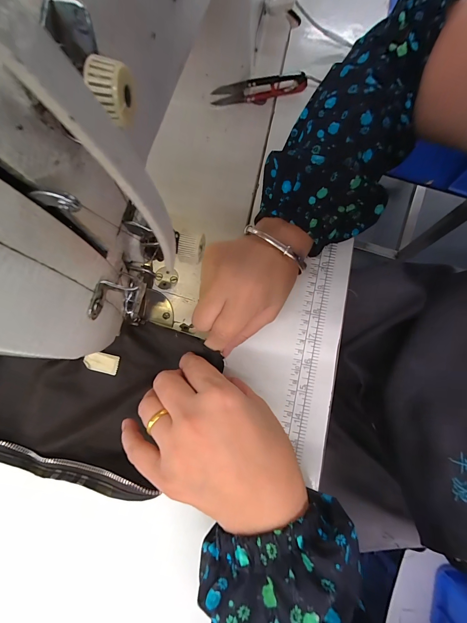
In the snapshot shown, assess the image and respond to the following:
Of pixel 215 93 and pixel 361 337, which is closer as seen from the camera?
pixel 215 93

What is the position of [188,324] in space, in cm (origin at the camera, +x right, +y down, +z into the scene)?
(-4.7, 1.4, 28.0)

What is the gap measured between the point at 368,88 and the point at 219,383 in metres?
0.270

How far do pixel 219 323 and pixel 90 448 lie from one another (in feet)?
0.549

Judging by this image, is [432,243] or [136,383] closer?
[136,383]

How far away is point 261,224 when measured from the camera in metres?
0.259

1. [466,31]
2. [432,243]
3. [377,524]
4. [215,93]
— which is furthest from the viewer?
[432,243]

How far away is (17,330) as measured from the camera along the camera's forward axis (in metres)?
0.088

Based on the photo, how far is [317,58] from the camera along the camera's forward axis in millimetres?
364

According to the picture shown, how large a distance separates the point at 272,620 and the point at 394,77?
394mm

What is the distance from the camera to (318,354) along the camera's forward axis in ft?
0.891

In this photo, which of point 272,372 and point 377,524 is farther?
point 377,524

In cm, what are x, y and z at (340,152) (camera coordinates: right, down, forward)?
(9.3, -13.6, 25.1)

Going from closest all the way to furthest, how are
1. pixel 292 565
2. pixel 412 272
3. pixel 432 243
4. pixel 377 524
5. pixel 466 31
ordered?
pixel 292 565, pixel 466 31, pixel 377 524, pixel 412 272, pixel 432 243

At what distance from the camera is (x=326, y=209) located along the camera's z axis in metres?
0.248

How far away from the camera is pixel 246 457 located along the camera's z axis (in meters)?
0.166

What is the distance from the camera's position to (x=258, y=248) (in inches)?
9.07

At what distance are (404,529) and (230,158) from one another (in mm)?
521

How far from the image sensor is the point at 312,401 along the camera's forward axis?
261 millimetres

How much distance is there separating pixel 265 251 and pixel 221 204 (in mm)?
111

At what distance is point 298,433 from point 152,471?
139mm

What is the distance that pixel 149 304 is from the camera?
28.7cm

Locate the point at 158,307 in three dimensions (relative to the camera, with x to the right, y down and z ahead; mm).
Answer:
(-77, -3, 285)
